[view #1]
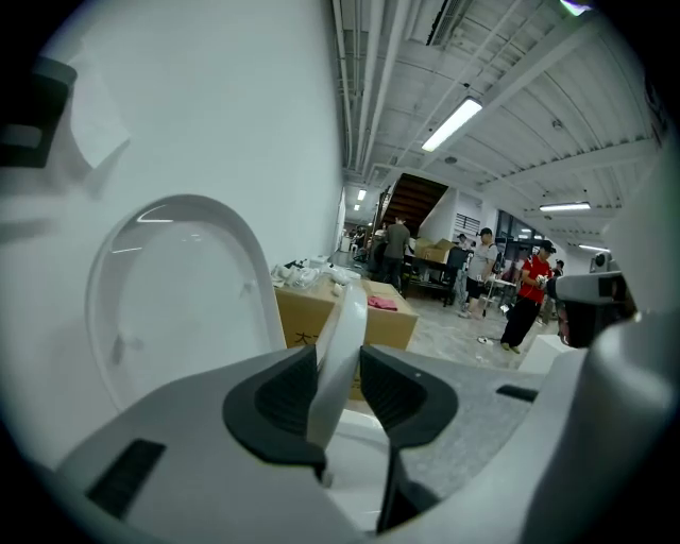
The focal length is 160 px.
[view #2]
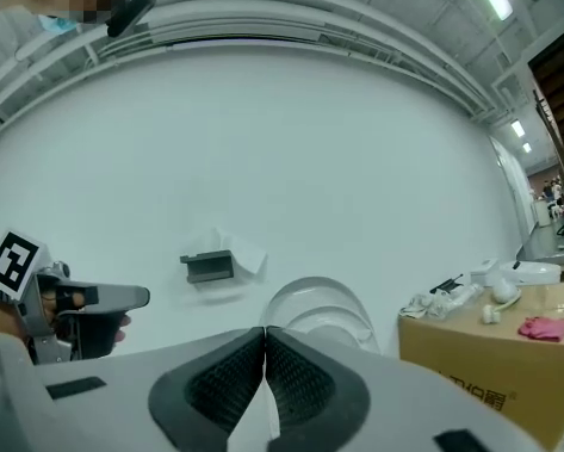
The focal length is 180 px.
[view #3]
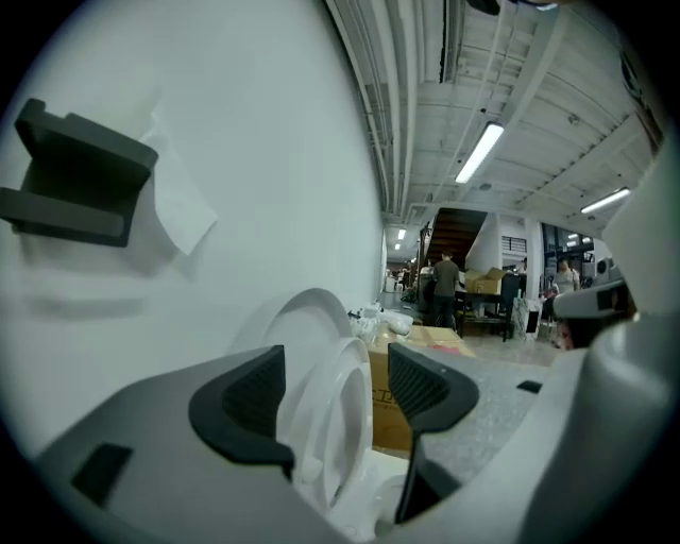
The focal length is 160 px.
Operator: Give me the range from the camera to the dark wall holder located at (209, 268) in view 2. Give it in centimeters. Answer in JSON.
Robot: {"answer_cm": 60}
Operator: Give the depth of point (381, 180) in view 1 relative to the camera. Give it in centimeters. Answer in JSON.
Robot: {"answer_cm": 372}
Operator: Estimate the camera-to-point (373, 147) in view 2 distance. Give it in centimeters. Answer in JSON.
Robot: {"answer_cm": 98}
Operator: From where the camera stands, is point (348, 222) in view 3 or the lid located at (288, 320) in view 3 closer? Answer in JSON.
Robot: {"answer": "lid located at (288, 320) in view 3"}
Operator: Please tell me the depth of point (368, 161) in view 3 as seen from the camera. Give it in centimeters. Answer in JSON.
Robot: {"answer_cm": 164}
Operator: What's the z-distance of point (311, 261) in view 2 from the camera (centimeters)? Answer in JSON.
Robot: {"answer_cm": 73}
